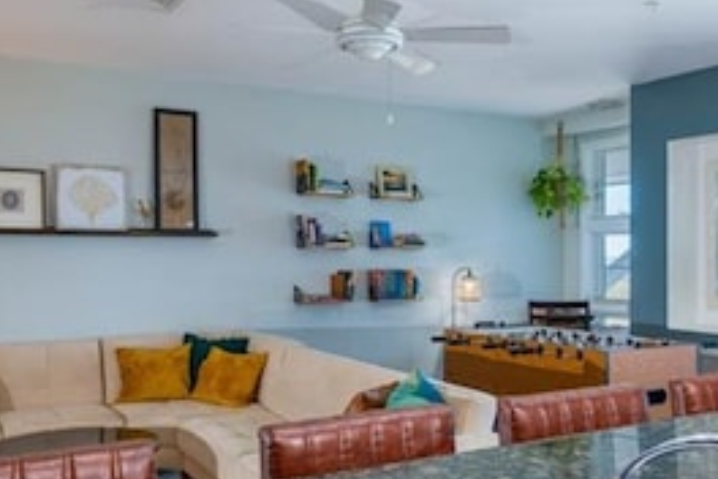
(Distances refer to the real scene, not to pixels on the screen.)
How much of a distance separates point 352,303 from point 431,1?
283cm

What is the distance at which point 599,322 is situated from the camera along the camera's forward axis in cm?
664

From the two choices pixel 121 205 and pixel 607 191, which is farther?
pixel 607 191

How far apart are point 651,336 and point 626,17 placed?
8.32 feet

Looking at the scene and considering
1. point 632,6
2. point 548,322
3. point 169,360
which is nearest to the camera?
point 632,6

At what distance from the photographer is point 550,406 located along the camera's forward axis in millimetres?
1901

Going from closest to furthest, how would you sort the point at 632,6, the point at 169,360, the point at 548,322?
the point at 632,6
the point at 169,360
the point at 548,322

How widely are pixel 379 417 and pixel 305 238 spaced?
13.8ft

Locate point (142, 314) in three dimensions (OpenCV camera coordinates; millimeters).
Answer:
(-1421, 491, 5343)

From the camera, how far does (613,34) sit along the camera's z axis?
4.39 m

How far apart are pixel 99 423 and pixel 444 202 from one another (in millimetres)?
3364

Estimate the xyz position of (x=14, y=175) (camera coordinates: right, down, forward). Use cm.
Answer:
(-209, -39, 494)

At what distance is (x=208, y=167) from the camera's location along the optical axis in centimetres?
558

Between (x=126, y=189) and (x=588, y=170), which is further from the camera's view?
(x=588, y=170)

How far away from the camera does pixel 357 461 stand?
1.59m

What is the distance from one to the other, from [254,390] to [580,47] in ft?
9.15

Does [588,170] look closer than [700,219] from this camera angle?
No

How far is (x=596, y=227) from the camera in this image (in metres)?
7.03

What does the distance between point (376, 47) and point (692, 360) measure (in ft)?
8.08

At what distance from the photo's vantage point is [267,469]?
5.10ft

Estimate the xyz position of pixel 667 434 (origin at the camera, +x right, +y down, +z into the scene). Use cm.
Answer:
(59, 37, 151)

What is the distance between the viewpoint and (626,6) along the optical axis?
3908 millimetres

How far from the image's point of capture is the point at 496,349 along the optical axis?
4886mm
